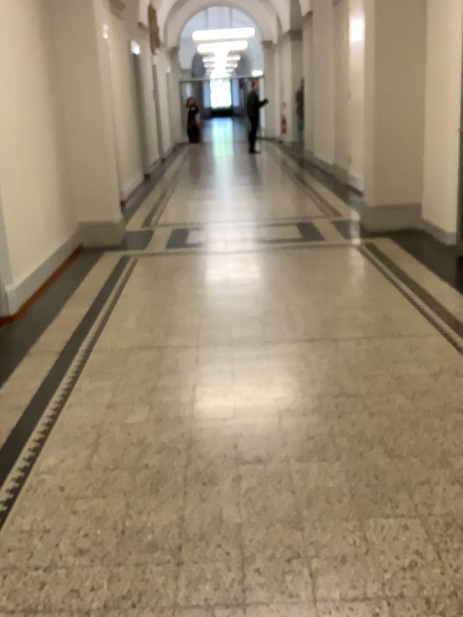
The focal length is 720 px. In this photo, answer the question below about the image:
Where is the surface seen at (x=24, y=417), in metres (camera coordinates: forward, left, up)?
(3.33, 0.96, -0.51)

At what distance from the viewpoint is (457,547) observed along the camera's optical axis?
90.2 inches

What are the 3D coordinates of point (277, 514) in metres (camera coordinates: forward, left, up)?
(2.50, -0.16, -0.70)

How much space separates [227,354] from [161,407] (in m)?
0.74

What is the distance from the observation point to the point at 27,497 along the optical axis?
2672mm

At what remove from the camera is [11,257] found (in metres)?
4.94

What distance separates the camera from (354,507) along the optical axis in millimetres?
2524

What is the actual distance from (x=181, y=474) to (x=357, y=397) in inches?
40.8

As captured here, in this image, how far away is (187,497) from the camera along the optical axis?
8.61ft

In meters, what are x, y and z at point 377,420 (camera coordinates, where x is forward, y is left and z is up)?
(3.17, -0.63, -0.49)

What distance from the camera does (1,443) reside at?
10.1 ft

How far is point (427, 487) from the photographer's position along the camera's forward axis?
8.63 ft

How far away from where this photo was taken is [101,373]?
383cm

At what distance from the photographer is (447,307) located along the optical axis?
4705 millimetres
